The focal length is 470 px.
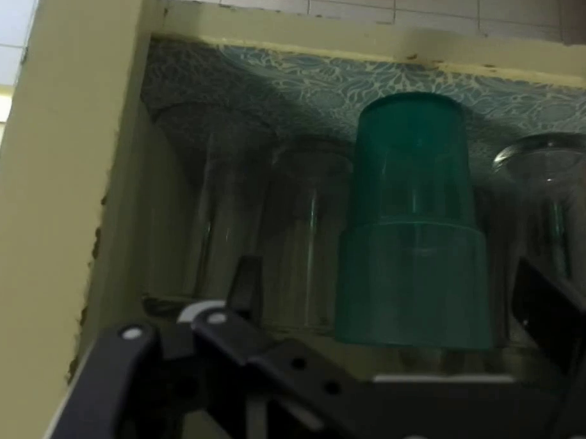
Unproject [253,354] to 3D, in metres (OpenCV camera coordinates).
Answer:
(-0.008, 0.027, 0.095)

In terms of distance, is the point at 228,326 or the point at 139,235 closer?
the point at 228,326

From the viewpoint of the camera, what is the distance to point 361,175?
0.901 ft

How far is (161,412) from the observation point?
0.113 metres

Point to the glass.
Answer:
(416, 271)

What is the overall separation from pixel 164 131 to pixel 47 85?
145mm

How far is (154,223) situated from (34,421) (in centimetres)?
16.4

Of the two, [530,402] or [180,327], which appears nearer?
[530,402]

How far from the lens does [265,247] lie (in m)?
0.339

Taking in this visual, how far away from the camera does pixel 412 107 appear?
268 millimetres

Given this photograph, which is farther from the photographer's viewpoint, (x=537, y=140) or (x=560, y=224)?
(x=560, y=224)

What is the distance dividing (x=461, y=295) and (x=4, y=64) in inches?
22.70

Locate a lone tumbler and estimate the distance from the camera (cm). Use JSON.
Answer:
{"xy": [553, 201], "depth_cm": 36.0}

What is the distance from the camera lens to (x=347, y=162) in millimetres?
338

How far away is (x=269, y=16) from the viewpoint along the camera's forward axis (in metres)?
0.242

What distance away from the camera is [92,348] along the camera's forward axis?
0.336 feet

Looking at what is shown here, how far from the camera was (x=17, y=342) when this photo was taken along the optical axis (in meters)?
0.176

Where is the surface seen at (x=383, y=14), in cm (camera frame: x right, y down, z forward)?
(11.5, -26.1, 59.7)
